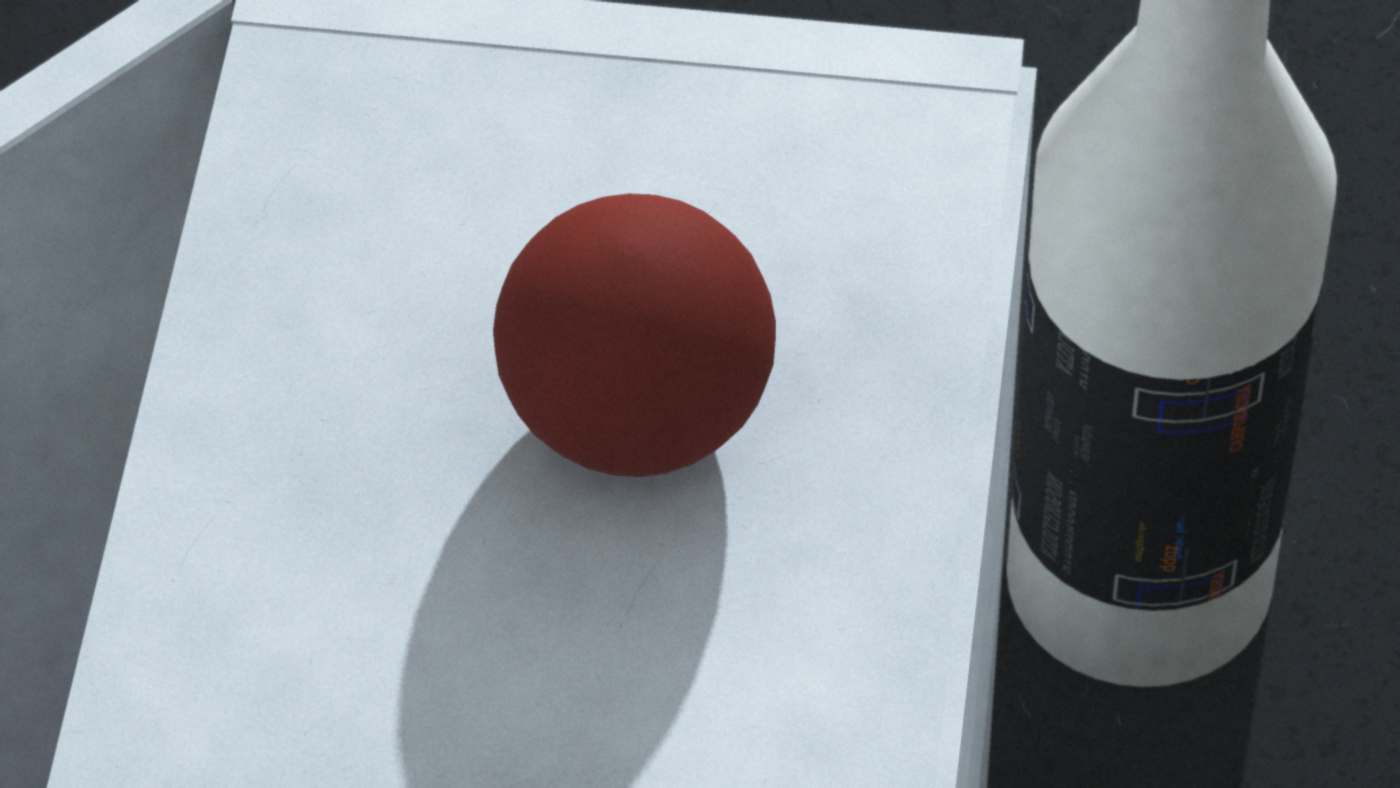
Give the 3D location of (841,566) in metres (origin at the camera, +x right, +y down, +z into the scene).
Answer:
(0.028, 0.035, 0.914)

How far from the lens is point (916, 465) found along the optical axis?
92.7 cm

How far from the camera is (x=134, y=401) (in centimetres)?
107.7

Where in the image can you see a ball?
(634, 334)

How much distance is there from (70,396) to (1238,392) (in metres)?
0.305

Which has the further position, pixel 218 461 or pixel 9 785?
pixel 9 785

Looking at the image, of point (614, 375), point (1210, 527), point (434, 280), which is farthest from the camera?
point (1210, 527)

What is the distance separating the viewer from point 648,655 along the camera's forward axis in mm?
902

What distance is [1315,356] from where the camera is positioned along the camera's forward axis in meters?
1.344

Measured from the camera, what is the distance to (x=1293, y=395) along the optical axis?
46.95 inches

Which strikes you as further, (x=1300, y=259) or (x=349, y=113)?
(x=1300, y=259)

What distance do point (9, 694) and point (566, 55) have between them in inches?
9.58

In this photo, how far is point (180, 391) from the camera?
94.1cm

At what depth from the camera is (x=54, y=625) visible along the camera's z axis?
1.116 meters

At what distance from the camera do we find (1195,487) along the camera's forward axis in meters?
1.198

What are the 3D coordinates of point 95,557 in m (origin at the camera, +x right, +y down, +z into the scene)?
(-0.147, 0.040, 1.110)

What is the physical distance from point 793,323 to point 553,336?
7.7 centimetres

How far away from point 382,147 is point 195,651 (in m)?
0.131
